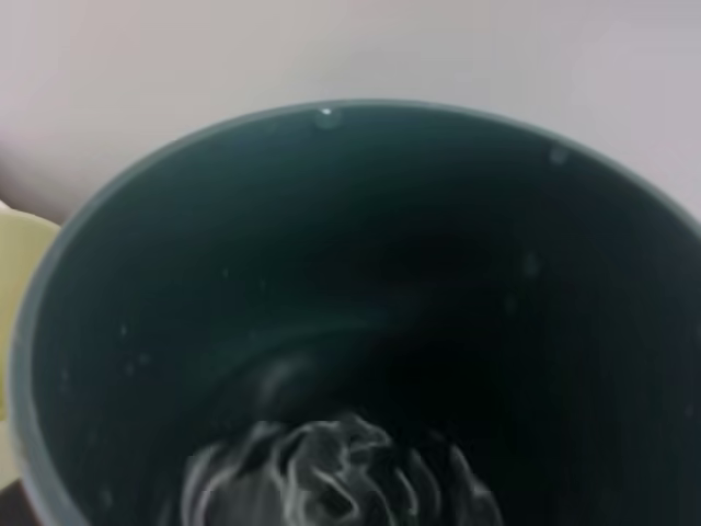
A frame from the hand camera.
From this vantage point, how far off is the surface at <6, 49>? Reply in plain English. Its depth is about 14.2 inches.
